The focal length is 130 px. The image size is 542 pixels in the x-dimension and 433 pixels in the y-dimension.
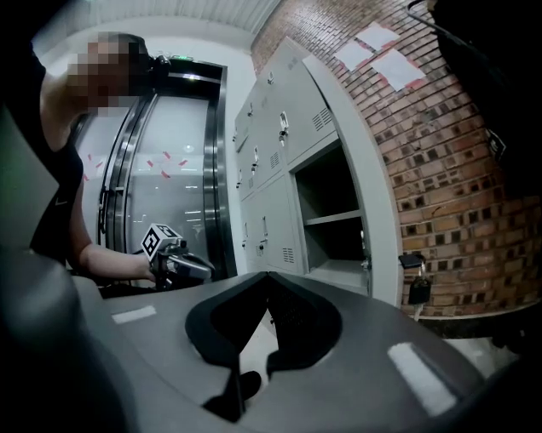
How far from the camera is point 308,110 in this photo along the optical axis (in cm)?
40.2

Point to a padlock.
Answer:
(418, 289)

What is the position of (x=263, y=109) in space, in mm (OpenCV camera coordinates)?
(-45, -663, 656)

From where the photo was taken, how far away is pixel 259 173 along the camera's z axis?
72.9cm

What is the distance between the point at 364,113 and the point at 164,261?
3.611 feet

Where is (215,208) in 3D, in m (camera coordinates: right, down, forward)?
(-0.476, -0.065, 1.046)

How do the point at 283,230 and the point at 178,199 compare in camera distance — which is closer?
the point at 283,230

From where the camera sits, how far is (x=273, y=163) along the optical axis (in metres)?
0.61

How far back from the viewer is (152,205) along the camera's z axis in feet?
2.71

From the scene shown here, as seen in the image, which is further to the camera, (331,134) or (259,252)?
(259,252)

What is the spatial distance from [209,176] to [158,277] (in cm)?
102.1

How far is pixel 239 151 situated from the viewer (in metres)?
0.97

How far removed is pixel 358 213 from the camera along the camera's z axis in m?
0.34

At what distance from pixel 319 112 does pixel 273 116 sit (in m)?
0.31

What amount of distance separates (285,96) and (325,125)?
1.117 ft

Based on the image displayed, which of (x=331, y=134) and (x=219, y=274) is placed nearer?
(x=331, y=134)

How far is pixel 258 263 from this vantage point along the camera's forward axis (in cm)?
79.5

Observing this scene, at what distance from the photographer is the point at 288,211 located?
0.54m
